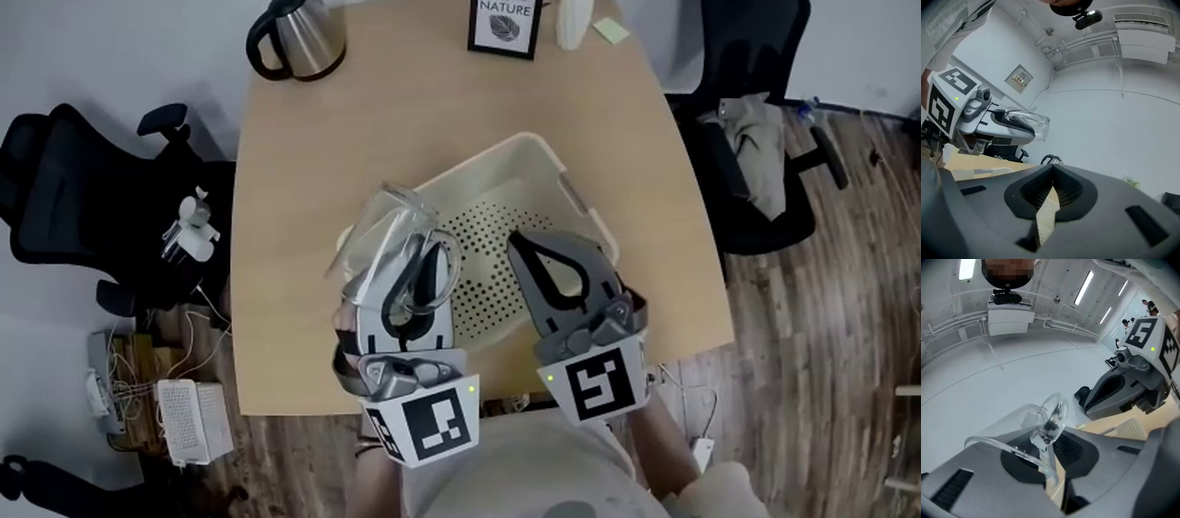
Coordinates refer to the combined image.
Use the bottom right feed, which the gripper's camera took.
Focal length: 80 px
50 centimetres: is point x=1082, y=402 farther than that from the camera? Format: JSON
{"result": true}
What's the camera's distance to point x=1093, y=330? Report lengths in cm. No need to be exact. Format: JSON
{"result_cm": 380}
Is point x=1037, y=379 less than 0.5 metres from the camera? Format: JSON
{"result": false}
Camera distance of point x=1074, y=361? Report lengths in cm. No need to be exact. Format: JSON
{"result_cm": 176}
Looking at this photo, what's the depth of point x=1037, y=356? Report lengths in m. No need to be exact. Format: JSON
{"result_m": 1.36}
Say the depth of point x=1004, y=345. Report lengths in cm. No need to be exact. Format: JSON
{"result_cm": 122}
